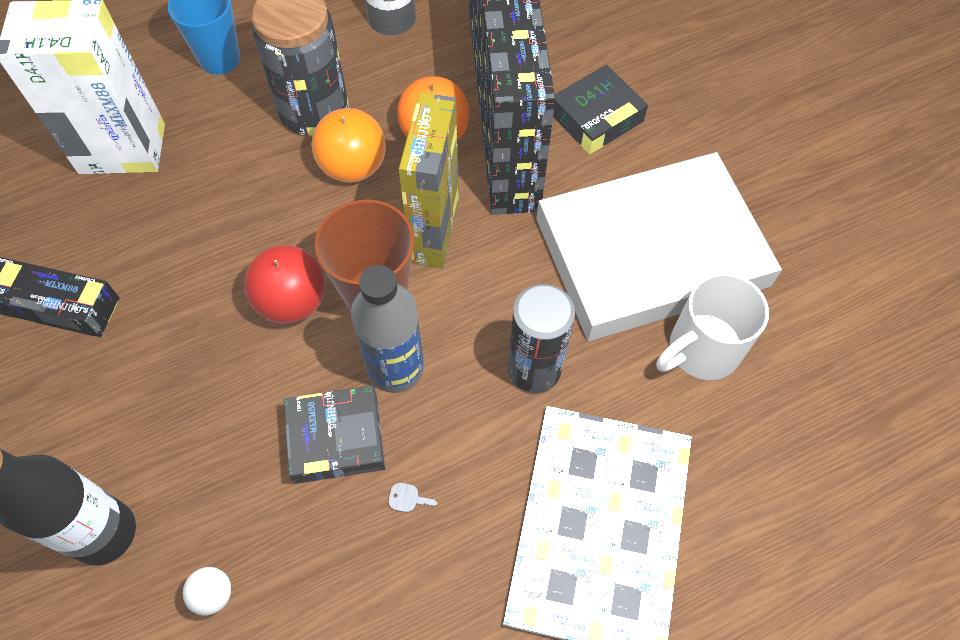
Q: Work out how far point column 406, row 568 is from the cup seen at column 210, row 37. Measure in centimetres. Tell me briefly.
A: It comes to 61.7 cm.
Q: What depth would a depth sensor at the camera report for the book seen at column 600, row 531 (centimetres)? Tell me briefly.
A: About 76.8 cm.
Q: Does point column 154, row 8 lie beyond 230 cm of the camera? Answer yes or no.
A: No
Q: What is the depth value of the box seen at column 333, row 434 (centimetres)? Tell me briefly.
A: About 78.9 cm.
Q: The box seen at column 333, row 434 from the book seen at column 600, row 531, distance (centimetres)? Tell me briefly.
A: 25.9 cm
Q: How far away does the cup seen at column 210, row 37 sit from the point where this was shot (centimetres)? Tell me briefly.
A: 95.2 cm.
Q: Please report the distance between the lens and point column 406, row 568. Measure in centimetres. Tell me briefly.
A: Looks like 76.3 cm.
